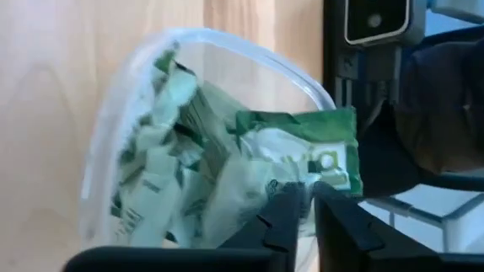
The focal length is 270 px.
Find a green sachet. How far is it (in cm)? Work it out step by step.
Location: (309, 136)
Endpoints: (247, 155), (356, 151)
Size in pixels = √((356 - 247)² + (155 - 151)²) = 109 px
Real size ≈ 4.4 cm
Distance = focal length × real size / size in pixels = 270 × 4.4 / 109 = 10.9 cm
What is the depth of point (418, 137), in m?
0.594
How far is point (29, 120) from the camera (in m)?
0.098
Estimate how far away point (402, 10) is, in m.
0.166
